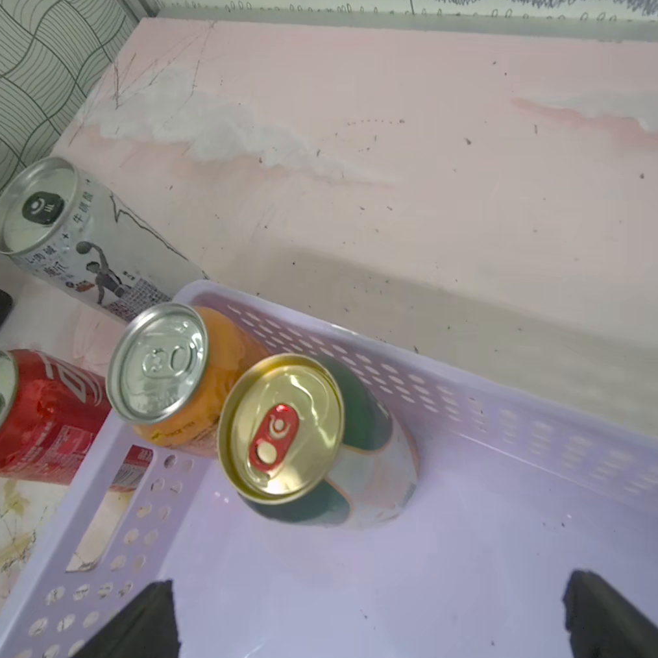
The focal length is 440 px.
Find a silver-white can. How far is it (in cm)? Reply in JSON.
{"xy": [65, 226], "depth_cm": 20.9}
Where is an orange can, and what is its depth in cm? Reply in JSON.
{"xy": [182, 356], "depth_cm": 19.5}
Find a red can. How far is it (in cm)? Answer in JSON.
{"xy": [21, 411], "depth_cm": 22.1}
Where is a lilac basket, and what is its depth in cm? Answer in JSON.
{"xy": [389, 634], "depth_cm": 23.4}
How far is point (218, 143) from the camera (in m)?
0.423
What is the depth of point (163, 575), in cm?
28.4
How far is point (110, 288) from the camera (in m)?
0.239
